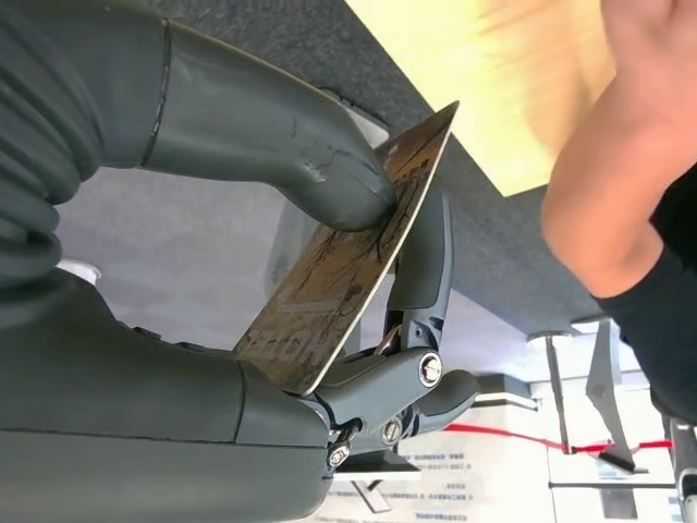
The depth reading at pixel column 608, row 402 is 2.98 m.
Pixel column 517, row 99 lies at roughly 0.38 m from the camera.
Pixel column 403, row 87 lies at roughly 1.37 m from the camera.
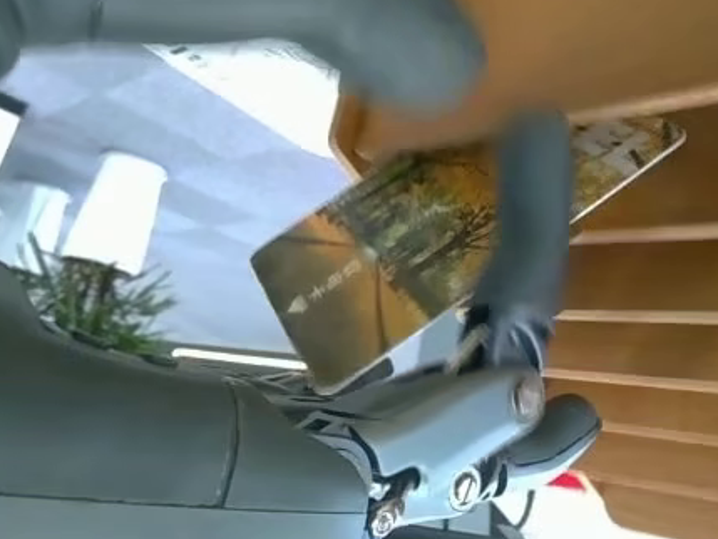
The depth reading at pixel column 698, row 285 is 0.15 m.
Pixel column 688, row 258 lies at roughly 0.16 m from the camera.
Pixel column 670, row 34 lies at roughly 0.12 m from the camera.
